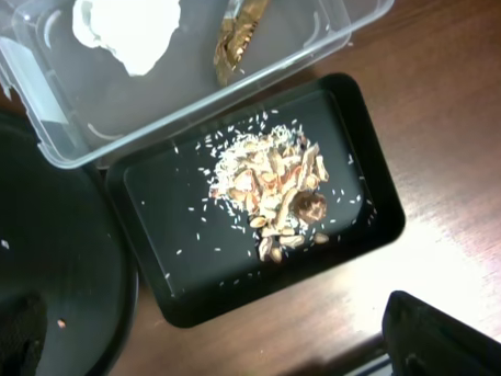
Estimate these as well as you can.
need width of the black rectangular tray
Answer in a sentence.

The breadth of the black rectangular tray is about 7.6 inches.

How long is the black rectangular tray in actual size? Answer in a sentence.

The estimated length of the black rectangular tray is 10.9 inches.

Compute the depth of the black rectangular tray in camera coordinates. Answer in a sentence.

In camera coordinates, the black rectangular tray has a depth of 15.9 inches.

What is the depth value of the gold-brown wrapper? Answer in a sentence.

The picture puts the gold-brown wrapper at a depth of 14.0 inches.

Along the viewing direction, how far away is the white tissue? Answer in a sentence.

Relative to the camera, the white tissue sits at a depth of 12.5 inches.

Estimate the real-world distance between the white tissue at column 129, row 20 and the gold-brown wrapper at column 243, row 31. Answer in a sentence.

In the real scene, the white tissue and the gold-brown wrapper are separated by 4.4 inches, point to point.

